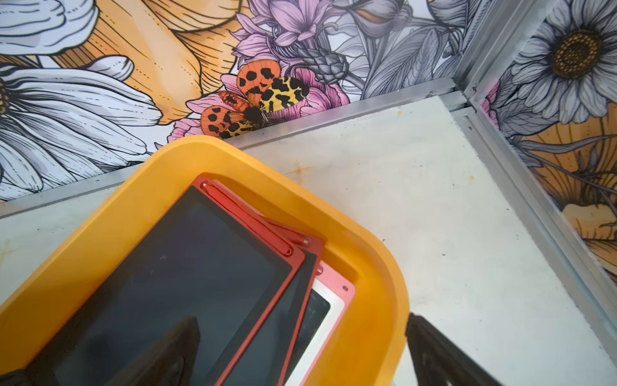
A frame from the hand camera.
The lateral shift required before the jaws line up with the red-framed tablet @ 213,266 is 3in to the left.
In the pointing direction, the distance still to close between the jaws and the red-framed tablet @ 213,266 is 4in.
